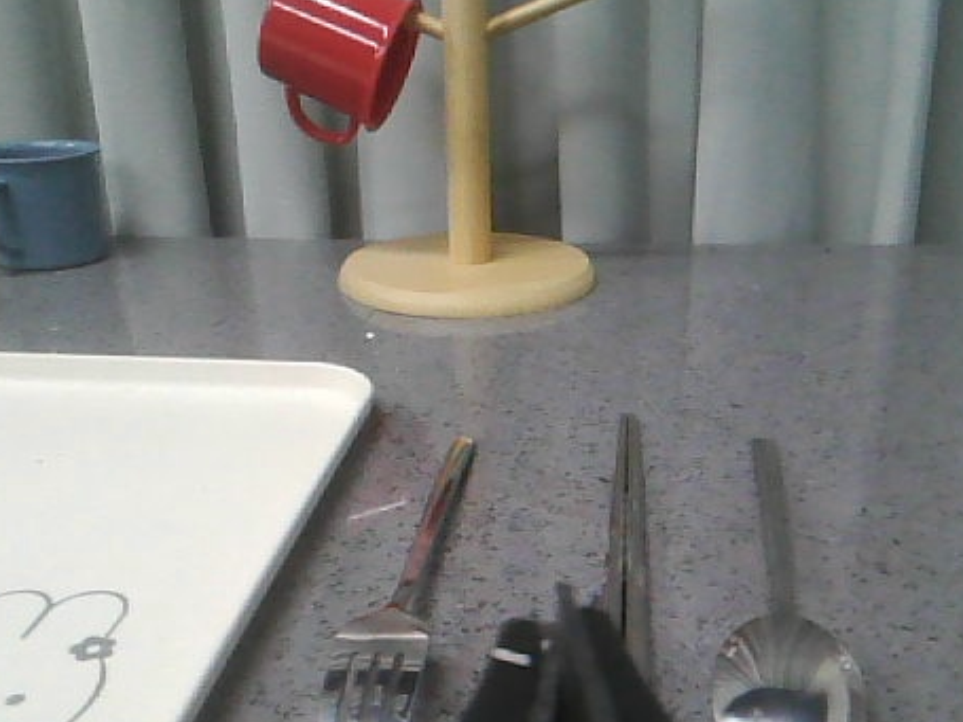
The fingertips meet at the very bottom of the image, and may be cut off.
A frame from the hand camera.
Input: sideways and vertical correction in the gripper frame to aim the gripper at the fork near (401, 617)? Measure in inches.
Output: The alignment correction needed for the fork near (401, 617) in the tool frame is 2 in to the left and 3 in down.
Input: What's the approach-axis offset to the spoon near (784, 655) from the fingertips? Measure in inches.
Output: 5 in ahead.
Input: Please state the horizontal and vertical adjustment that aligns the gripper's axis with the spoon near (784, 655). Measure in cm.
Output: Shift 6 cm to the right and 8 cm down.
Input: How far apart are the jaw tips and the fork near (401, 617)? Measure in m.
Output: About 0.16 m.
